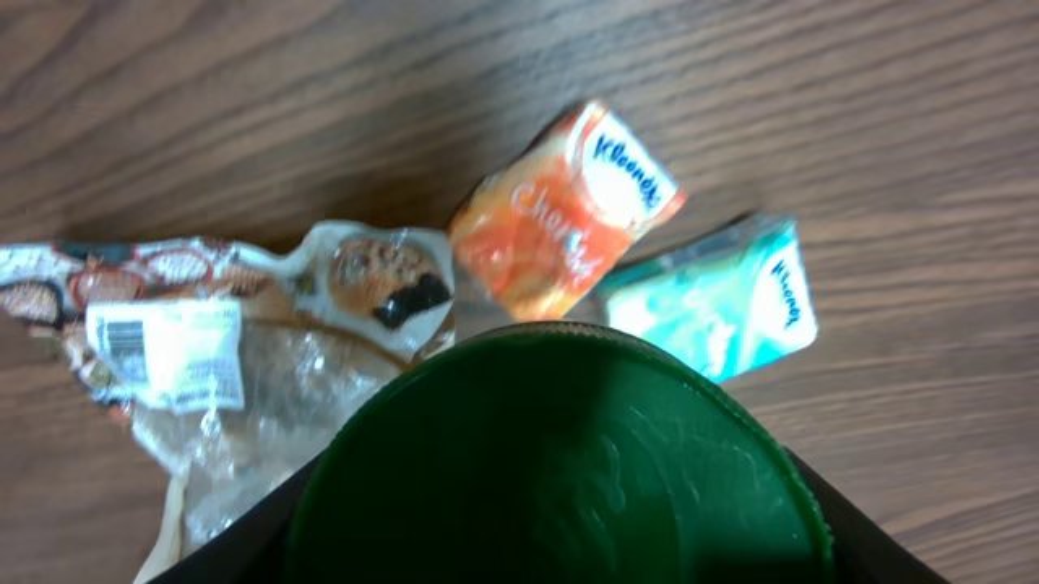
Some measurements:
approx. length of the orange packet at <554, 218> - 7 centimetres.
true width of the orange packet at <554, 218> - 5 centimetres.
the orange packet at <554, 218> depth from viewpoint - 18 centimetres.
